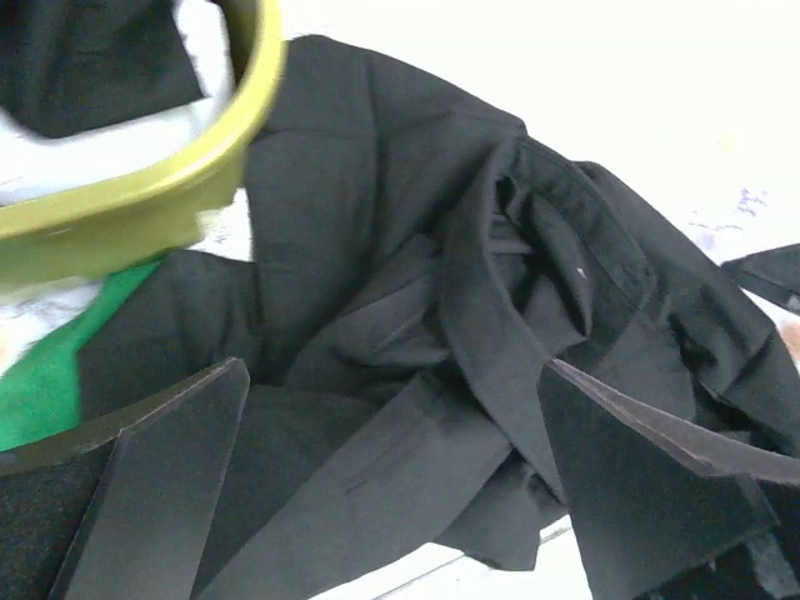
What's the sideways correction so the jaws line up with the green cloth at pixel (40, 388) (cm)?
left 19.5 cm
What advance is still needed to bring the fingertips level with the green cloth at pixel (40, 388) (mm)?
53 mm
